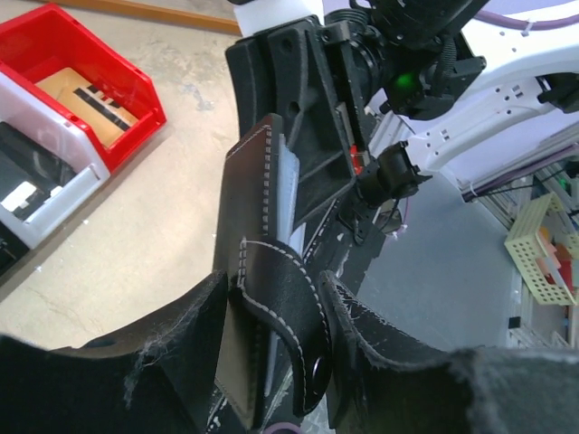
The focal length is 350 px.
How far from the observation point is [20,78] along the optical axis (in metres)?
0.371

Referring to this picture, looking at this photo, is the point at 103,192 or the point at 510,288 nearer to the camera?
the point at 103,192

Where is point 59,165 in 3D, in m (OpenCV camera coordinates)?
(-0.285, -0.066, 0.423)

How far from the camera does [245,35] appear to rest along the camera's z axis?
0.219 meters

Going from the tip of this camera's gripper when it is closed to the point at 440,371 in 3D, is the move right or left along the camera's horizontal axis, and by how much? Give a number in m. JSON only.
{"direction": "right", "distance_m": 0.025}

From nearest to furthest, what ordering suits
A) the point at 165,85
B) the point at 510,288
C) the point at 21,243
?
1. the point at 21,243
2. the point at 165,85
3. the point at 510,288

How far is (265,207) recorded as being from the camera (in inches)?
5.64

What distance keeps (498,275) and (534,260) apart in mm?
107

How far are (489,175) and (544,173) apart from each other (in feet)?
1.771

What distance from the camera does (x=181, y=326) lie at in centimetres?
8.6

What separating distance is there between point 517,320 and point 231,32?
87.8 centimetres

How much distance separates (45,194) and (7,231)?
0.080m

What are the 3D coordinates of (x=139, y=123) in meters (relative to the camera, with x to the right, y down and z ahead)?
(-0.204, -0.128, 0.463)

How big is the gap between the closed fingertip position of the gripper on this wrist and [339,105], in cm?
12.0

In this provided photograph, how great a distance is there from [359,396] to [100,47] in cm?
52.0

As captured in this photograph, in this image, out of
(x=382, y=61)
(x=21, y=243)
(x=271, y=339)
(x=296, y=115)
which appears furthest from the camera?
(x=21, y=243)

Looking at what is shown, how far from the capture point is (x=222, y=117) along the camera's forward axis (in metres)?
0.597

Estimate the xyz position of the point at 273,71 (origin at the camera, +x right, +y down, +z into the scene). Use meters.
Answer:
(-0.012, -0.089, 0.209)

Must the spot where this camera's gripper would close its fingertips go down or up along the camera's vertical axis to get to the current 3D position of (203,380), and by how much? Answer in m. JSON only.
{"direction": "down", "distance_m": 0.022}

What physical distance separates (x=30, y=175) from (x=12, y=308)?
150 mm

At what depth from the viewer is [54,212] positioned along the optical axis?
37.8 cm

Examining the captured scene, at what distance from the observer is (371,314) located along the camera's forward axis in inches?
3.81

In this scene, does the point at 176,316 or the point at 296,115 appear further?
the point at 296,115

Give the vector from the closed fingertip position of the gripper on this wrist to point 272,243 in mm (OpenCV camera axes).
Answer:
(0, -16, -14)

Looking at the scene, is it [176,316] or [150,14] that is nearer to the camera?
[176,316]

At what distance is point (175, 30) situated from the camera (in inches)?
24.12

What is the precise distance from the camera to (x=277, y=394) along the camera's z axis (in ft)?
1.532
